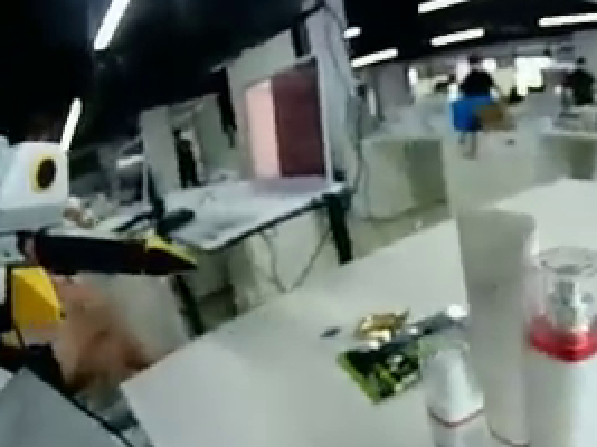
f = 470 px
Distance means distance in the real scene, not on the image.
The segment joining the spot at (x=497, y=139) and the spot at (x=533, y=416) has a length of 2.85 metres.
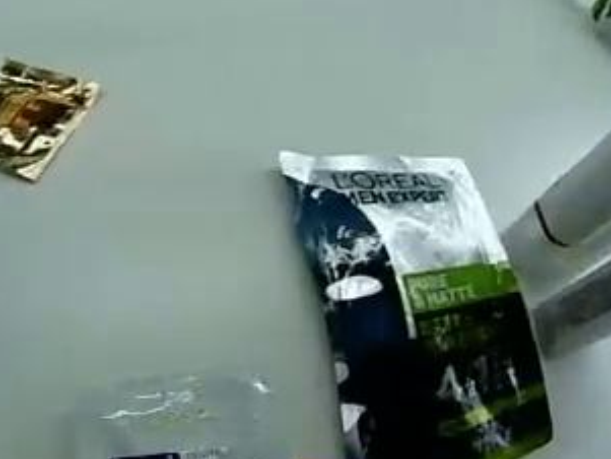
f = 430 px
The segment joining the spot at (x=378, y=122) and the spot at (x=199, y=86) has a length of 0.10 metres.
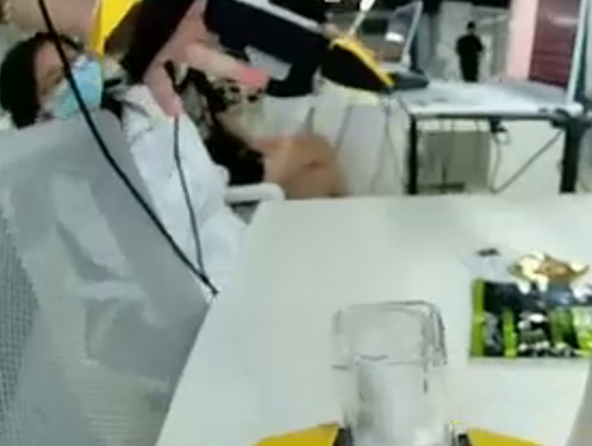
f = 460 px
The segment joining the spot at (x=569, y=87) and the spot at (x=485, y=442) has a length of 0.63 metres.
